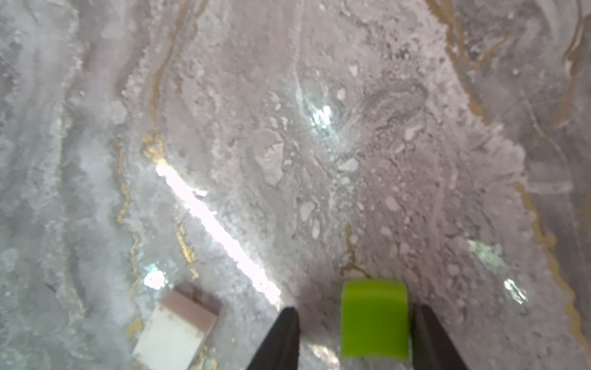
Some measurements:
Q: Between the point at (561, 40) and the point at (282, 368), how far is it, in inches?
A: 3.9 inches
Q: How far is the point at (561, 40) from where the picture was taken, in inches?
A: 2.8 inches
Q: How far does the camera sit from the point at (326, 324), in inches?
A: 4.1 inches
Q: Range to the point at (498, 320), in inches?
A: 3.7 inches
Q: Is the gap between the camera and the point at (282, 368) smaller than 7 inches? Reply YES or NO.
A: YES
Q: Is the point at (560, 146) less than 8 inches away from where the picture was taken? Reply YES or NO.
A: YES
